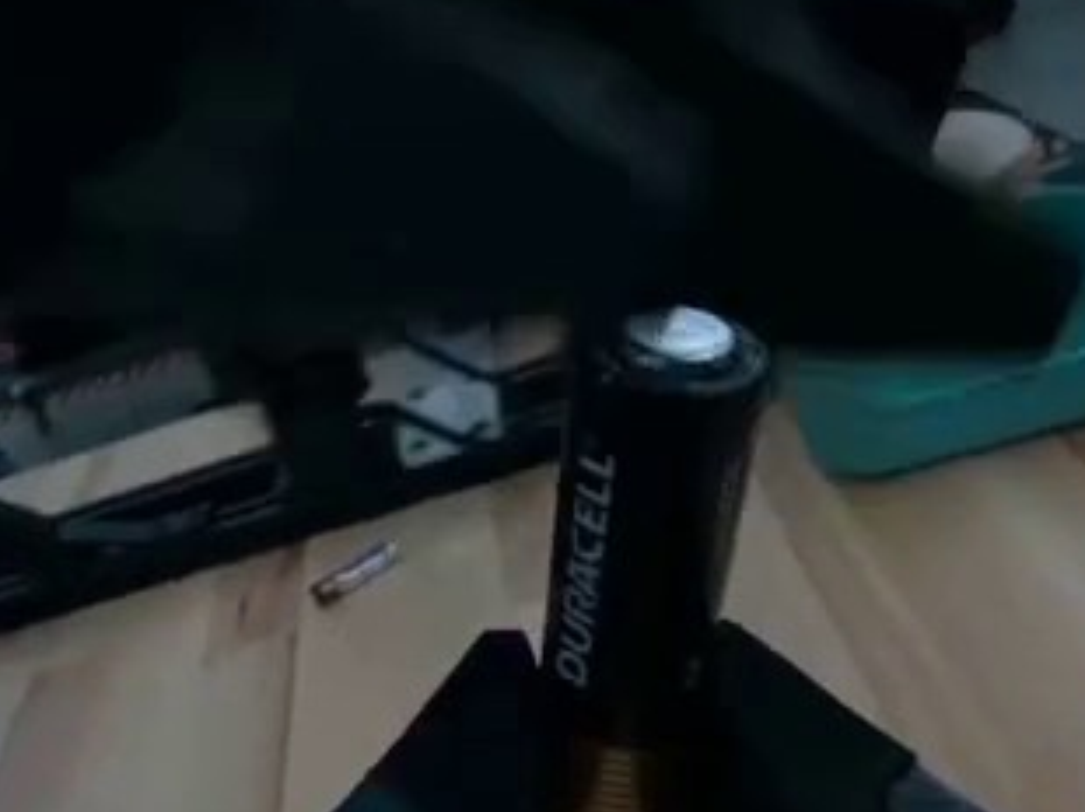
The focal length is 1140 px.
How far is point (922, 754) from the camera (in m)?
0.340
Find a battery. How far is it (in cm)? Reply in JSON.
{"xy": [635, 596], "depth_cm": 8.4}
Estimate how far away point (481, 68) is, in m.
0.076
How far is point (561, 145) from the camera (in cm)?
7.3
